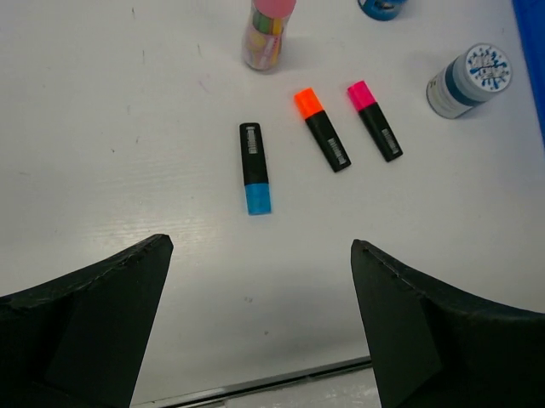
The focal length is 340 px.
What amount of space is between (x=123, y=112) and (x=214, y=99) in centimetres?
10.1

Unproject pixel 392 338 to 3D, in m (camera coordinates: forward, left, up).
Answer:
(0.098, -0.035, -0.039)

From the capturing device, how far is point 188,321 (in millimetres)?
346

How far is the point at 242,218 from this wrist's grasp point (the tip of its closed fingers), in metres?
0.225

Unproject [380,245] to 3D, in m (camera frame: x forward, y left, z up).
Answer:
(0.395, -0.127, -0.045)

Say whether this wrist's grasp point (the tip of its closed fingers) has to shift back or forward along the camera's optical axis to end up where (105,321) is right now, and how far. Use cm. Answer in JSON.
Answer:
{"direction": "back", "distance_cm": 5.5}

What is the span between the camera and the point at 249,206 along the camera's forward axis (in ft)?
1.196

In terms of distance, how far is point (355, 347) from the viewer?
14.62 inches

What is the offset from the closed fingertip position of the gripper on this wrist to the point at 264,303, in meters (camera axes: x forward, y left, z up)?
(0.213, 0.003, -0.088)

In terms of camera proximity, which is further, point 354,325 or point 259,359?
point 354,325

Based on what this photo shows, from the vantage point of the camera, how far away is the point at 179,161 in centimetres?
37.0

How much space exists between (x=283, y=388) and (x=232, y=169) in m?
0.242

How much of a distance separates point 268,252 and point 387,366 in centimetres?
27.3

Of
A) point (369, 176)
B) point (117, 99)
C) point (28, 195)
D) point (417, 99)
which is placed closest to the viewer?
point (28, 195)

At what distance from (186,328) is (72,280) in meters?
0.277

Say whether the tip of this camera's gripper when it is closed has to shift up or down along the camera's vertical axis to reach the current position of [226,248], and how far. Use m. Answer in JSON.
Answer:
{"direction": "down", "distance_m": 0.029}

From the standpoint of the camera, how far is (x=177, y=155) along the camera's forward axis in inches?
14.61

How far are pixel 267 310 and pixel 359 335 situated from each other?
109mm

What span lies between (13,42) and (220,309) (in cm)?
36.7

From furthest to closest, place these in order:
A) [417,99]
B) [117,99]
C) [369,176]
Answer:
[417,99]
[369,176]
[117,99]

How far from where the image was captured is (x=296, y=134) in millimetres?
399

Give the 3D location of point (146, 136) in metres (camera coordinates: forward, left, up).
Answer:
(0.369, 0.139, 0.078)

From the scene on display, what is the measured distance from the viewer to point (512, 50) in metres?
0.476

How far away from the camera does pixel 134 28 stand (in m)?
0.386

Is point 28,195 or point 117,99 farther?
point 117,99

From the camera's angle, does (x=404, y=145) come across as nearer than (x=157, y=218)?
No

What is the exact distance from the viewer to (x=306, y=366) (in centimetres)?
36.0
